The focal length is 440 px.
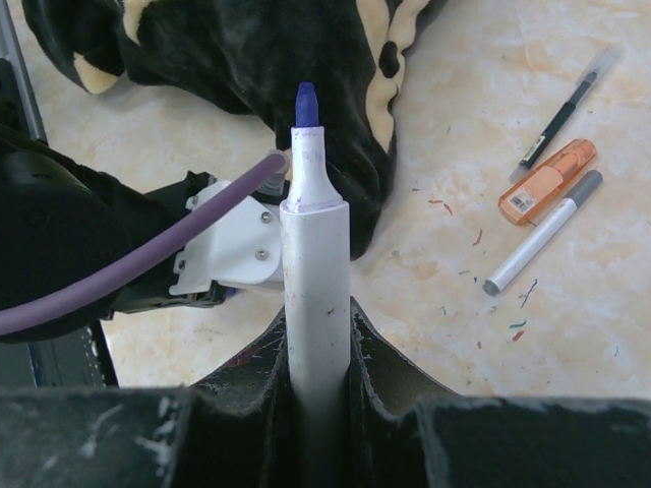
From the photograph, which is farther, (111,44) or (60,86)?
(60,86)

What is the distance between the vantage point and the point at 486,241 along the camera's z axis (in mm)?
337

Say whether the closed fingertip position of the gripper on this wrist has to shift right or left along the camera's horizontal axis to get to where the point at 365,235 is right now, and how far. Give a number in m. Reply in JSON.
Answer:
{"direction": "right", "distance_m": 0.032}

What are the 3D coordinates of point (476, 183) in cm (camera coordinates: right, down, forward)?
(12.2, -4.9, 35.3)

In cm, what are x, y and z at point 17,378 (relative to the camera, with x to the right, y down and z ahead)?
(-28.3, 12.4, 40.7)

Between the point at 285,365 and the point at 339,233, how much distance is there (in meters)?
0.03

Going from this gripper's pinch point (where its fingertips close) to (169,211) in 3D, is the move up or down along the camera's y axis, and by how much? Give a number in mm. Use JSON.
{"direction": "up", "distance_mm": 41}

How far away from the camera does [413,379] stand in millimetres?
81

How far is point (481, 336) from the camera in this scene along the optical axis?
316 millimetres

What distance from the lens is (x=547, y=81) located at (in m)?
0.36

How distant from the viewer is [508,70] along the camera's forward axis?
376mm

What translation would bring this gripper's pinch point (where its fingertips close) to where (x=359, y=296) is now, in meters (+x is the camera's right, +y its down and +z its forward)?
(0.028, 0.020, 0.201)

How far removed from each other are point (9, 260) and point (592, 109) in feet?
1.29

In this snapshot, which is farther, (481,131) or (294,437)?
(481,131)

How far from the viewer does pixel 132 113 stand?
0.48m

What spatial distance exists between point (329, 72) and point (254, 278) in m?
0.15

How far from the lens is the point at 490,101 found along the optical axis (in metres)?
0.37

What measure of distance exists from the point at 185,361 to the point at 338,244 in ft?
1.09

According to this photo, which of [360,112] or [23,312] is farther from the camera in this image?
[360,112]

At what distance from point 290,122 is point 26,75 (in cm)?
42.3

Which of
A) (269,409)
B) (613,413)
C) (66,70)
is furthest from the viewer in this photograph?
(66,70)

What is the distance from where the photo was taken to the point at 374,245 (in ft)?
1.18

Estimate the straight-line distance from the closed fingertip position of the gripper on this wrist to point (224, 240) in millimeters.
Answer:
90

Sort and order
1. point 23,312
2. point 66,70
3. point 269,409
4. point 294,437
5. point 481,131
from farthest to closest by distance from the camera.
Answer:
point 66,70, point 481,131, point 23,312, point 294,437, point 269,409

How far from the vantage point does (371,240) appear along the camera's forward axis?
14.07 inches

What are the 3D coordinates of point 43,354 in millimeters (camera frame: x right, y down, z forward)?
(-262, 103, 410)
